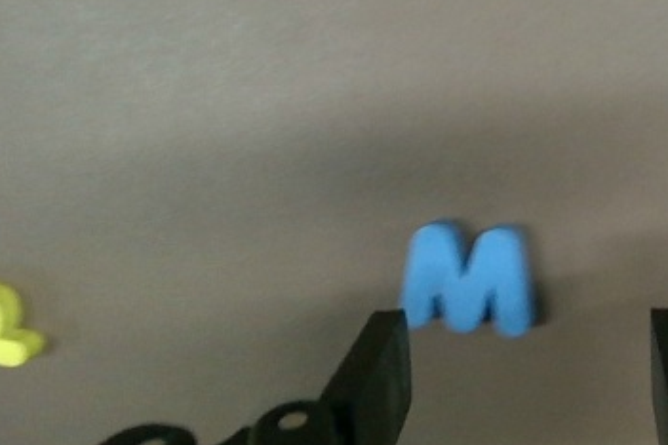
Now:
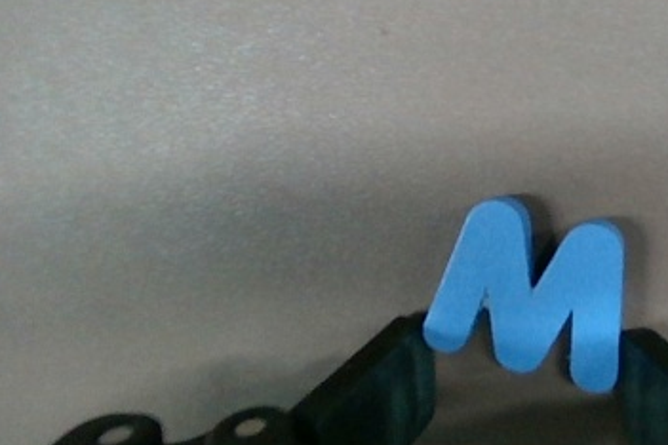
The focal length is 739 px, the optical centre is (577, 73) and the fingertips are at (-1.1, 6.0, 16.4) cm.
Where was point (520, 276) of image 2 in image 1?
[454, 271]
